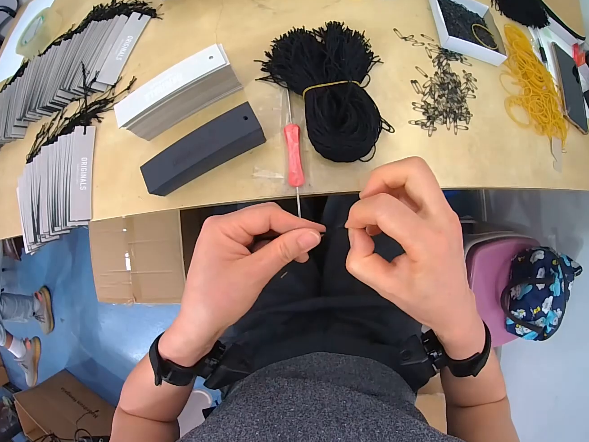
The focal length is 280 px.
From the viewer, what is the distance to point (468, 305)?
0.18 m

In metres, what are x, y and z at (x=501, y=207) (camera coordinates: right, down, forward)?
(0.729, -0.062, 0.774)

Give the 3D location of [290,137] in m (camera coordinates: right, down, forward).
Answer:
(-0.003, -0.084, 0.271)

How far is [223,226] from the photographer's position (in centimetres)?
19.4

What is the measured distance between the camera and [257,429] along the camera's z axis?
18.3 centimetres

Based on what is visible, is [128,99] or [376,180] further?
[128,99]

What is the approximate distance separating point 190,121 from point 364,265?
23.6 cm

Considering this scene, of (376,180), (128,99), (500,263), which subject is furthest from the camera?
(500,263)

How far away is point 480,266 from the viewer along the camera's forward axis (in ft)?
1.72

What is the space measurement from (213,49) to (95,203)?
9.18 inches

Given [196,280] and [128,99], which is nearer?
[196,280]

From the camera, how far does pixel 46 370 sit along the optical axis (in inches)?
37.35

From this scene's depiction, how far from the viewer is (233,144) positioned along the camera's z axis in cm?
24.9

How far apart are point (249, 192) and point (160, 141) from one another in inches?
4.96

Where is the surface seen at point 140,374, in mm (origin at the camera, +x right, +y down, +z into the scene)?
(-167, 163, 231)

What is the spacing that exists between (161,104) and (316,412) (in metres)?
0.34

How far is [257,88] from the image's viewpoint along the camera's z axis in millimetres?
280

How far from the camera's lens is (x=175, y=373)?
215mm

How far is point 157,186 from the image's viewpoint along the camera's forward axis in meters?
0.24

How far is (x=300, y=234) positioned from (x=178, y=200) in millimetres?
158

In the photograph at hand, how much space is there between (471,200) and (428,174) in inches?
37.45

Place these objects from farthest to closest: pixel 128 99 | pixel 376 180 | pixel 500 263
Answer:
pixel 500 263 > pixel 128 99 > pixel 376 180
